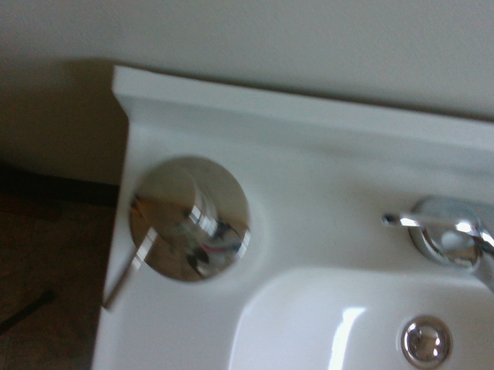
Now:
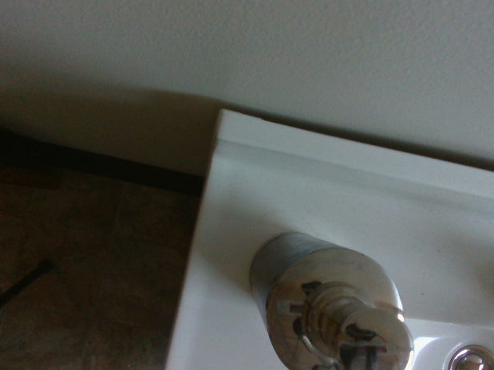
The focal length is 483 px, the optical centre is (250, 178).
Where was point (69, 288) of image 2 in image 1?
[72, 317]
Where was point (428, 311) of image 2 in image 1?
[339, 255]
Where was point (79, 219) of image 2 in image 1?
[79, 249]
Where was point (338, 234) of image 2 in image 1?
[250, 188]
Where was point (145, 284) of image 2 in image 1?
hidden
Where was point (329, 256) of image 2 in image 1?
[178, 162]
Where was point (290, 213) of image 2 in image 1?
hidden
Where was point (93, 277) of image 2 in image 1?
[95, 306]
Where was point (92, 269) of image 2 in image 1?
[93, 298]
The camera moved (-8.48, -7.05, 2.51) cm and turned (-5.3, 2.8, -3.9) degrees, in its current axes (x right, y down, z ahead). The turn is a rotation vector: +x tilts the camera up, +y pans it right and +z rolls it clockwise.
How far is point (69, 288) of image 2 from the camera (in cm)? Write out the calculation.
Same point in image 1: (72, 317)
Lens distortion: small
Without the rotation = (72, 317) rotated by (5.3, -2.8, 3.9) degrees = (41, 259)
Parallax in y = 259 − 288 = -29 px
Pixels from centre = 259 − 178 = 81 px
Depth = (focal length × move down − pixels from centre × move ahead) / parallax = (483 × (-7.05) − 81 × 2.51) / (-29) = (-3405.15 − 203.31) / (-29) = -3608.46 / (-29) = 124.4 cm
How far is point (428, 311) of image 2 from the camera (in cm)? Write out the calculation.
Same point in image 1: (339, 255)
Lens distortion: small
Without the rotation = (339, 255) rotated by (5.3, -2.8, 3.9) degrees = (310, 214)
Parallax in x = 310 − 428 = -118 px
Pixels from centre = 310 − 250 = 60 px
Depth = (focal length × move right − pixels from centre × move ahead) / parallax = (483 × (-8.48) − 60 × 2.51) / (-118) = (-4095.84 − 150.6) / (-118) = -4246.44 / (-118) = 36.0 cm
